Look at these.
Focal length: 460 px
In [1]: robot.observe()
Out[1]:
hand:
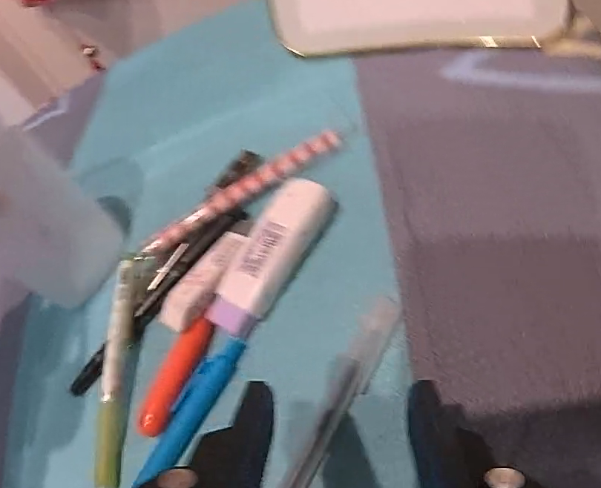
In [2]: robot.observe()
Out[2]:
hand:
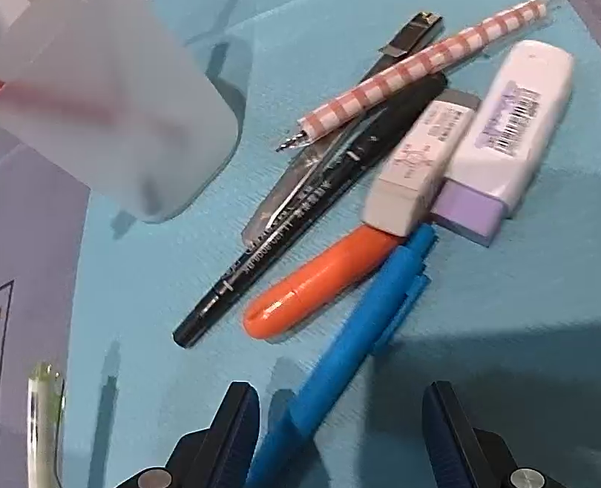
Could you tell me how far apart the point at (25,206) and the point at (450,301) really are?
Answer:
258 mm
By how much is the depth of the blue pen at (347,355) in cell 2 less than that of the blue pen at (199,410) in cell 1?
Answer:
58 mm
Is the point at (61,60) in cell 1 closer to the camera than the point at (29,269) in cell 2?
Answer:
no
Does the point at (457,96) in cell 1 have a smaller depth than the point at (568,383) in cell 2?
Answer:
no
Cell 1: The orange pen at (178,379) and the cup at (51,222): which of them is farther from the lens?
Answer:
the cup
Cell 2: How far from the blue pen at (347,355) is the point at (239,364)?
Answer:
42 mm
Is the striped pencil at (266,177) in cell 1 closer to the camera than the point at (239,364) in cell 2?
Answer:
no
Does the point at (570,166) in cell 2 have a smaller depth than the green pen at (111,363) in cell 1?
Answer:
yes
